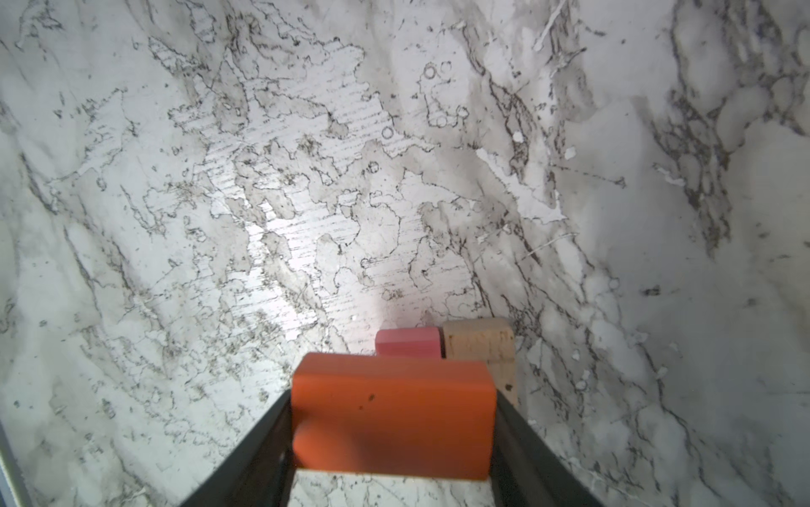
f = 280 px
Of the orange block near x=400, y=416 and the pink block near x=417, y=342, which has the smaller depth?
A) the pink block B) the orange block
B
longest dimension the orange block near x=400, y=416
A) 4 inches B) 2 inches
B
